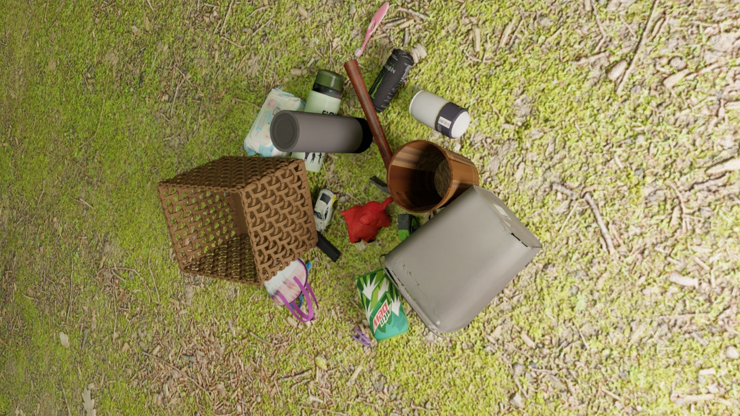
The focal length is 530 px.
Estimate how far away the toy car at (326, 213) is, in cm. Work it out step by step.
Edges: (328, 189), (317, 231)
Real size parallel to the image plane ≈ 10.3 cm
Size in pixels = √((328 - 317)² + (231 - 189)²) = 43 px
Depth = focal length × real size / size in pixels = 530 × 10.3 / 43 = 127.0 cm
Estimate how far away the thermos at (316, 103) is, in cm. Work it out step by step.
Edges: (336, 73), (307, 170)
Real size parallel to the image plane ≈ 23.7 cm
Size in pixels = √((336 - 307)² + (170 - 73)²) = 101 px
Depth = focal length × real size / size in pixels = 530 × 23.7 / 101 = 124.4 cm
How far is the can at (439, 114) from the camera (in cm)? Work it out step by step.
Edges: (411, 100), (467, 128)
Real size parallel to the image plane ≈ 12.8 cm
Size in pixels = √((467 - 411)² + (128 - 100)²) = 63 px
Depth = focal length × real size / size in pixels = 530 × 12.8 / 63 = 107.7 cm
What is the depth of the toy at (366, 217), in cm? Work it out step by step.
Edges: (339, 213), (392, 199)
Real size parallel to the image plane ≈ 12.2 cm
Size in pixels = √((392 - 339)² + (213 - 199)²) = 55 px
Depth = focal length × real size / size in pixels = 530 × 12.2 / 55 = 117.6 cm
